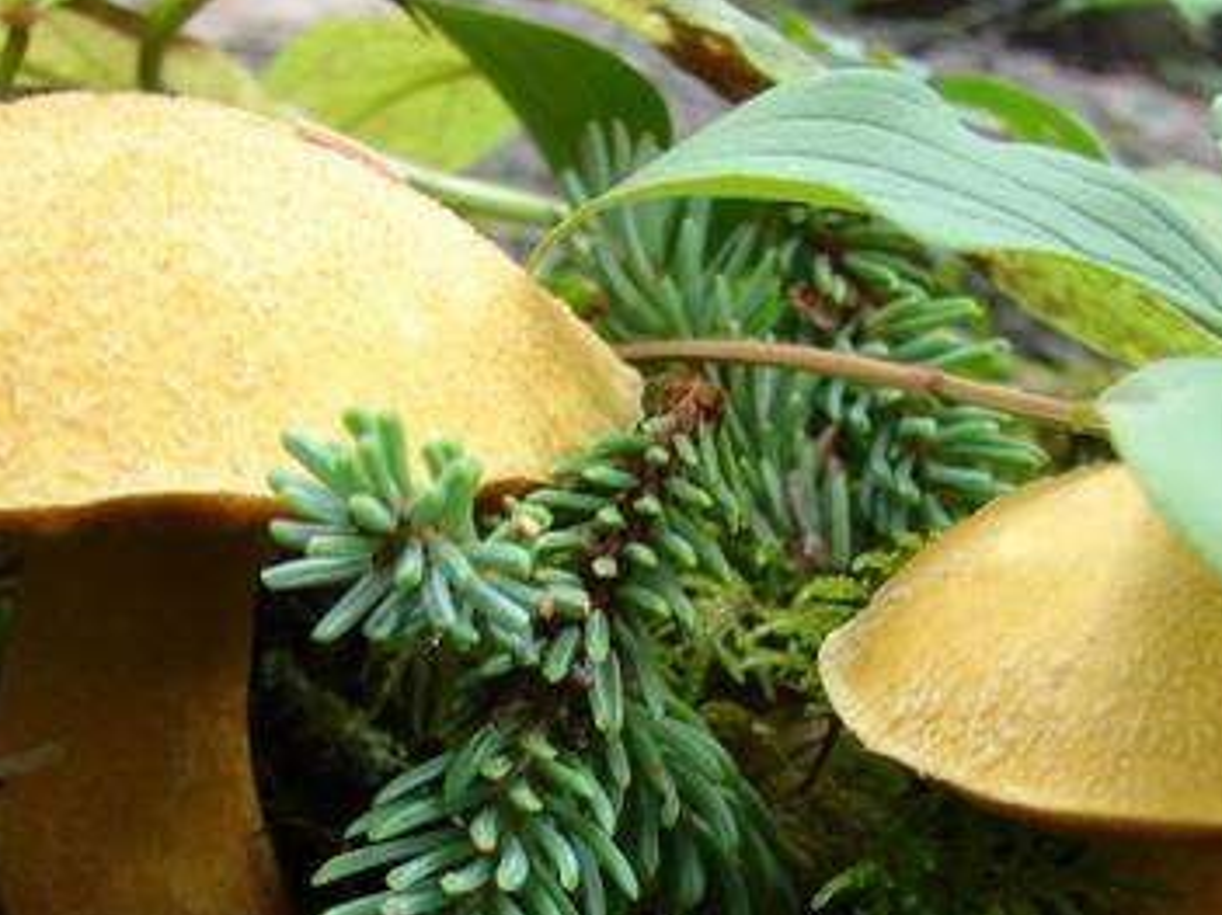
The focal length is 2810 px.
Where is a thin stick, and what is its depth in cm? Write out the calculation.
Location: (875, 377)
Endpoints: (624, 342), (1101, 419)
Size in the image = √((1101 − 624)² + (419 − 342)²) = 483 px
Actual size ≈ 4.2 cm
Depth = focal length × actual size ÷ size in the image = 2810 × 4.2 ÷ 483 = 24.4 cm
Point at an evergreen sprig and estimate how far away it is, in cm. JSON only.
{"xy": [475, 874], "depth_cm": 22.3}
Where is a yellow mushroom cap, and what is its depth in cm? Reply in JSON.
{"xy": [99, 325], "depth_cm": 22.2}
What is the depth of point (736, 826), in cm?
24.9
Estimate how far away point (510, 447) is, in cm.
23.1
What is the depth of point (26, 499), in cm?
21.4
